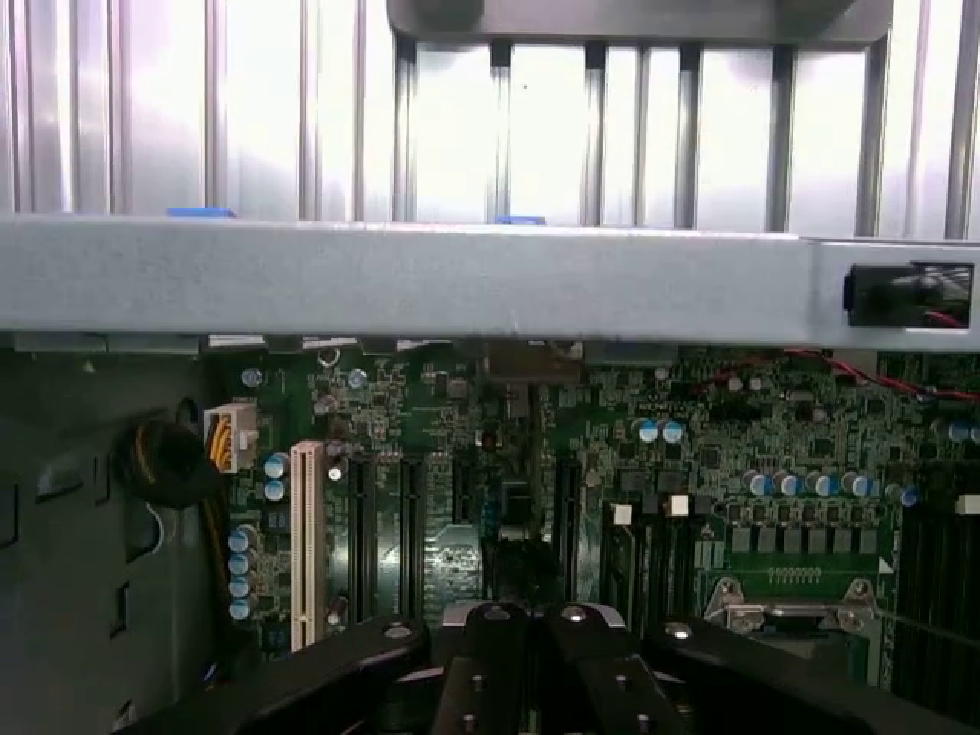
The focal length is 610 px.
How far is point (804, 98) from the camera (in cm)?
25.2
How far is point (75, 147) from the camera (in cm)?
24.5
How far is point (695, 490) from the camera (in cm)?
24.2
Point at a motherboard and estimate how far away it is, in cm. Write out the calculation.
Position in the image: (726, 486)
Opposite edges: (228, 497), (902, 519)
Span in the image = √((902 − 228)² + (519 − 497)²) = 674 px
Real span ≈ 27.3 cm
Depth = focal length × real span / span in the image = 610 × 27.3 / 674 = 24.7 cm
